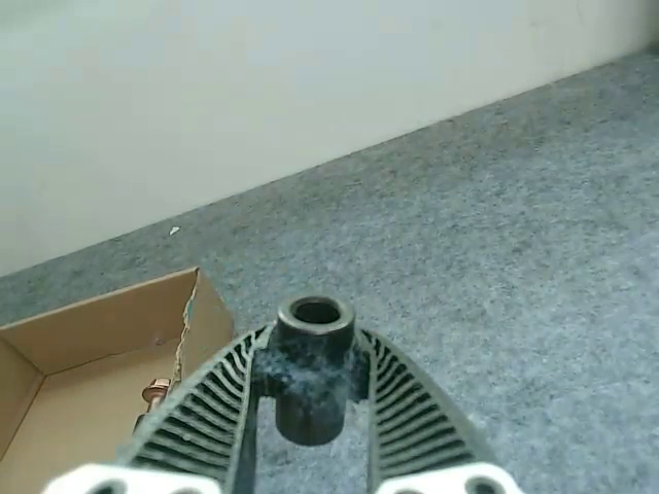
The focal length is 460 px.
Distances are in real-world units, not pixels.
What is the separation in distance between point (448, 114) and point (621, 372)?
0.300 meters

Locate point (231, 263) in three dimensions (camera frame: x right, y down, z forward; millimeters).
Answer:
(-90, 14, 380)

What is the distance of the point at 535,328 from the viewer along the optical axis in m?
0.240

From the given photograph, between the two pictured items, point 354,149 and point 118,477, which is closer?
point 118,477

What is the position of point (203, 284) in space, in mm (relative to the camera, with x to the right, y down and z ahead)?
(-86, 23, 289)

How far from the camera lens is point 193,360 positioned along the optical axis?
25.1 centimetres

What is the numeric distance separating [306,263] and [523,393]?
18.0 centimetres

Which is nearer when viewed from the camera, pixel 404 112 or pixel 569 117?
pixel 569 117

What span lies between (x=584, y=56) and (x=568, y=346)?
0.318 m

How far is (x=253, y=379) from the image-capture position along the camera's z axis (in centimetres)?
10.5

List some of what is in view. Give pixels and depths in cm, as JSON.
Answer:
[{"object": "plain pale wall", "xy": [256, 83], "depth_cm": 41.4}, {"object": "sleeve", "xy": [309, 413], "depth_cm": 10.7}]

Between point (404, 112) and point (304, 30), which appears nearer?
point (304, 30)

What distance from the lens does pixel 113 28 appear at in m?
0.379

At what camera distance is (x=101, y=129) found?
426 millimetres

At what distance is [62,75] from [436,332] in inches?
14.77

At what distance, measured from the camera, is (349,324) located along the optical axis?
0.105 metres

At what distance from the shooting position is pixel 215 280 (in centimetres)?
36.9

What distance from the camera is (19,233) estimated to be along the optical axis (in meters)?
0.479
